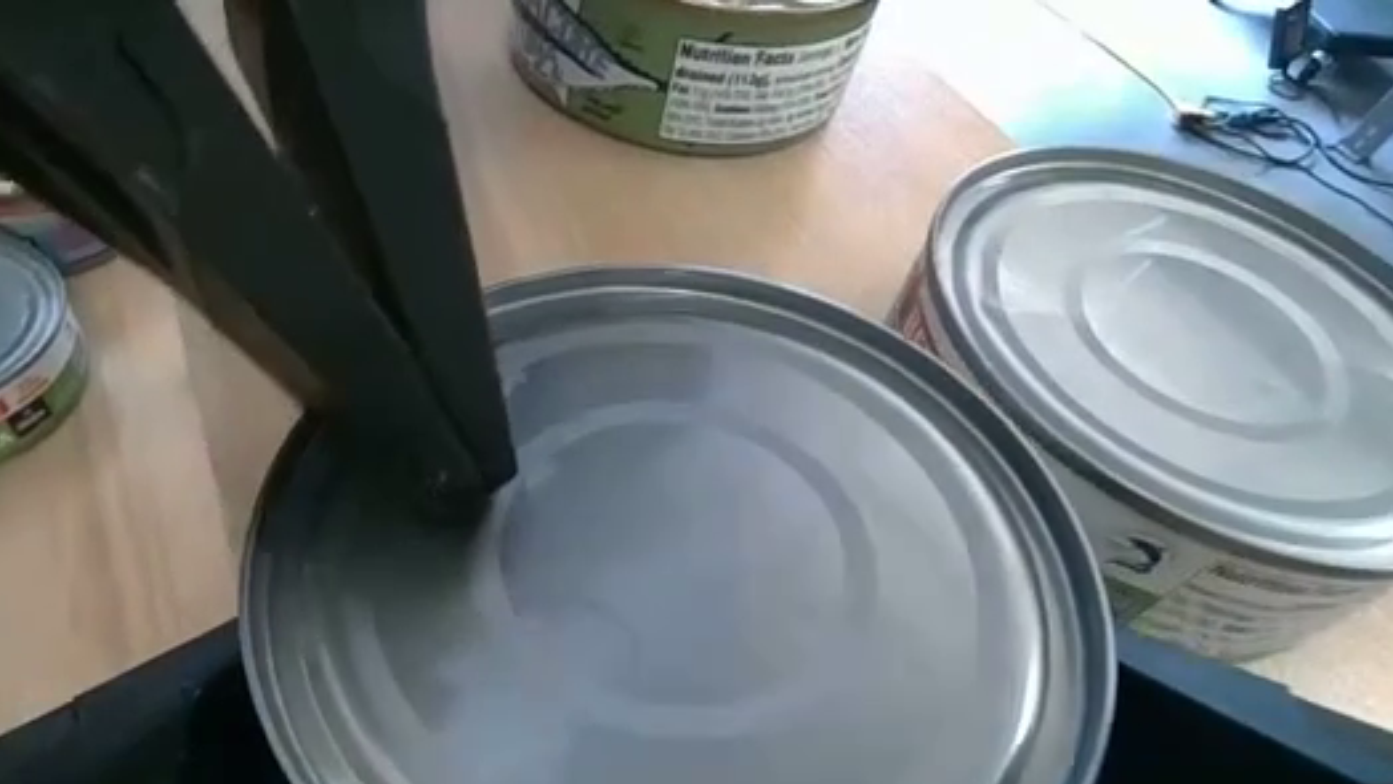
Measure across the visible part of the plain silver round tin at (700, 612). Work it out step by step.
True size ≈ 8.6 cm
Endpoints: (245, 612), (1101, 612)
Size in pixels = 1101 − 245 = 856 px
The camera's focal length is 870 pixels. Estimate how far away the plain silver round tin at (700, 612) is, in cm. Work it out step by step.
Depth = focal length × true size ÷ size in pixels = 870 × 8.6 ÷ 856 = 8.7 cm
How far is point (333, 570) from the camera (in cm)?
9.3
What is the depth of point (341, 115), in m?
0.088
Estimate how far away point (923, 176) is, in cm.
19.9
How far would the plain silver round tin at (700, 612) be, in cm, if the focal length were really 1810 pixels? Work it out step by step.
Depth = focal length × true size ÷ size in pixels = 1810 × 8.6 ÷ 856 = 18.2 cm
